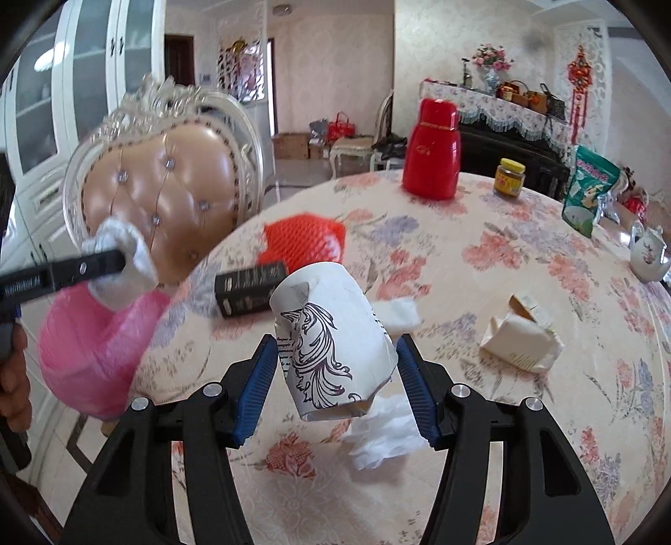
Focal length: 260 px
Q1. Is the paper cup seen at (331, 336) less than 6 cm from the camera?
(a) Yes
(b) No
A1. (b) No

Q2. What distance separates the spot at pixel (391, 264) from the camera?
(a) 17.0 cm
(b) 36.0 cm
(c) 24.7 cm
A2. (b) 36.0 cm

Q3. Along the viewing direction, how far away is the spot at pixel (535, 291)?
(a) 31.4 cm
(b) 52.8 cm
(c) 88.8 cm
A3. (a) 31.4 cm

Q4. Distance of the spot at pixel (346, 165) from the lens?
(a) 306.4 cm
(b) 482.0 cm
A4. (a) 306.4 cm

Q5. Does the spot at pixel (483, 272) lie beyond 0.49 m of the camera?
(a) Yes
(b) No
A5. (b) No

